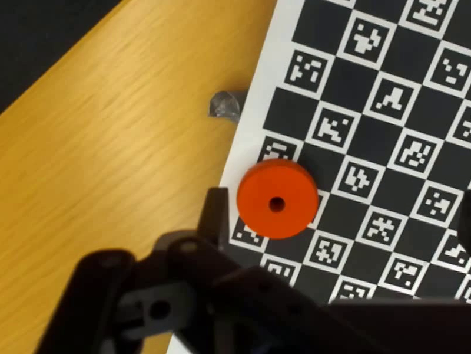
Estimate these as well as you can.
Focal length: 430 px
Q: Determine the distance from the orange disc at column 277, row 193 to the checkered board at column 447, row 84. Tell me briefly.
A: Roughly 3.5 inches.
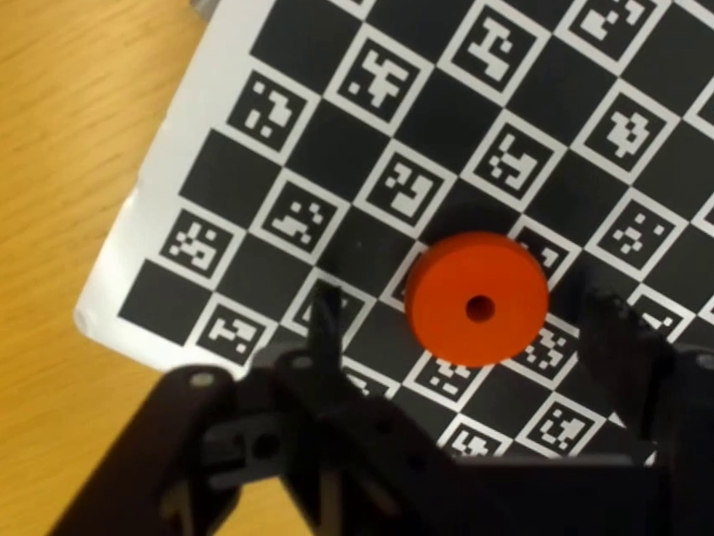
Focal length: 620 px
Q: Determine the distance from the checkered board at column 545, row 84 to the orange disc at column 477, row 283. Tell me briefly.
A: Roughly 2.0 inches.
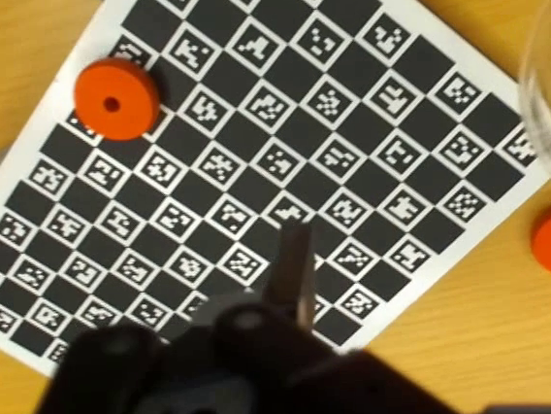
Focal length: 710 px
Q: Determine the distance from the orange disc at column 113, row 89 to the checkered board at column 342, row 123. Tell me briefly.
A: Roughly 3.9 inches.
